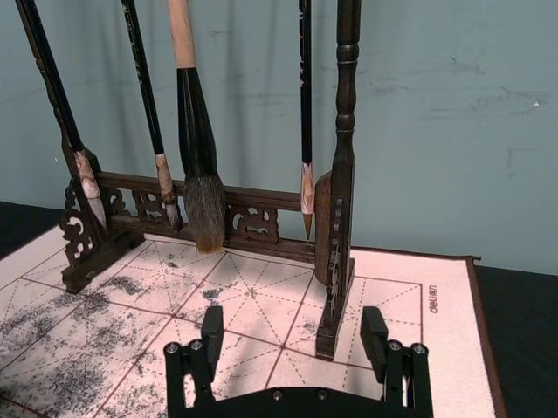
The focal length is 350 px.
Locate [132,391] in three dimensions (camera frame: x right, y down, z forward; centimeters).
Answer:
(-10.2, 12.7, 23.6)

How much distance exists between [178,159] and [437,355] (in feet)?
1.080

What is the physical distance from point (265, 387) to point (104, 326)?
0.500 ft

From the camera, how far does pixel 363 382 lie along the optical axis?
0.232 m

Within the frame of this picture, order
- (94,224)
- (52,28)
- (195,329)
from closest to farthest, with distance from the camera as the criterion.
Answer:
(195,329) → (94,224) → (52,28)

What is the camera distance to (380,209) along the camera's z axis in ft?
1.168

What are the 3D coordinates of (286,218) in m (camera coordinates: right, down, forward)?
(0.009, 0.011, 0.388)

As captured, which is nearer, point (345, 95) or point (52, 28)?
point (345, 95)

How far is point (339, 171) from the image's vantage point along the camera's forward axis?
227 millimetres

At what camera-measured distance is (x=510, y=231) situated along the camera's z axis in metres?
0.326

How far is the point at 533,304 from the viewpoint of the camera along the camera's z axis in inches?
11.00

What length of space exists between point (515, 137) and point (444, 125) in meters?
0.058

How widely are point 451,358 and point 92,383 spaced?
256mm

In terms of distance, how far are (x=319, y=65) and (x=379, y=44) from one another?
5.4cm

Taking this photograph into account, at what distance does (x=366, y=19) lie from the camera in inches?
11.21

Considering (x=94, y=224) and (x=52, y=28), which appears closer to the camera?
(x=94, y=224)

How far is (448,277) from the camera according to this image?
31.5 cm

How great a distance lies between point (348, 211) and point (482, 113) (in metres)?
0.157

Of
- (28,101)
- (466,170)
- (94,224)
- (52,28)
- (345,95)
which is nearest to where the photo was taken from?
(345,95)

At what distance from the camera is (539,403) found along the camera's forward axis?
8.30 inches

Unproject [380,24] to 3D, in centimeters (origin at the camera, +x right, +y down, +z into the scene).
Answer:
(8.4, -15.3, 28.3)

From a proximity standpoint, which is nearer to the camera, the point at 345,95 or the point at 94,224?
the point at 345,95

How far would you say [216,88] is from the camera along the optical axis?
35.2 cm
